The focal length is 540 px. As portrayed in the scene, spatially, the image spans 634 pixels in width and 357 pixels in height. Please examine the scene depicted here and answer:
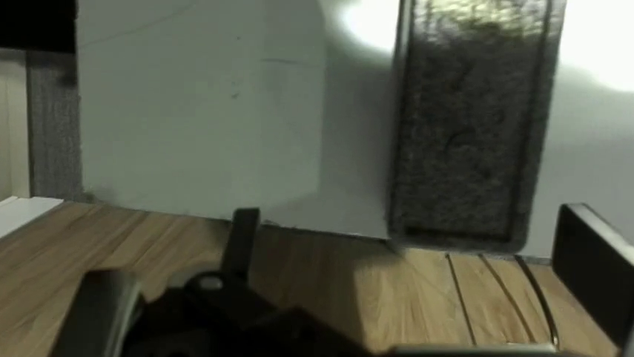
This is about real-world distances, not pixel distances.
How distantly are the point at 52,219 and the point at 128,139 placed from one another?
115.2 centimetres

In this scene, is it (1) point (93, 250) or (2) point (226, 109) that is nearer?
(2) point (226, 109)

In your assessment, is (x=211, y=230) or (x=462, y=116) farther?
(x=211, y=230)

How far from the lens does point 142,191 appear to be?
0.24m

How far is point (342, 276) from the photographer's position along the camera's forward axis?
3.453 ft

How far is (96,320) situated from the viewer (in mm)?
100

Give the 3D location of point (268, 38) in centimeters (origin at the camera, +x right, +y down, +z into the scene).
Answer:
(-1.9, -5.6, 21.5)

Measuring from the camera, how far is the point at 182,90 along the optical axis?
0.23 m

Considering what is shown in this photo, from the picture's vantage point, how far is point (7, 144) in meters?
1.34

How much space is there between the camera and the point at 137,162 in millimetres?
235

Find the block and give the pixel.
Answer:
[474, 104]

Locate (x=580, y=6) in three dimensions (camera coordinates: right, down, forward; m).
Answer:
(0.096, -0.063, 0.199)

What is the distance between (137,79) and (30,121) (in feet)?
4.16

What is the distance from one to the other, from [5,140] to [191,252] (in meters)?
0.61

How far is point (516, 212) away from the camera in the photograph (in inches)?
7.45

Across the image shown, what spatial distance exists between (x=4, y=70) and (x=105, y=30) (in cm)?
128.0

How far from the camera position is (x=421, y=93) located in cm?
18.9

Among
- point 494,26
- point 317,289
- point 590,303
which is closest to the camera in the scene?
point 590,303
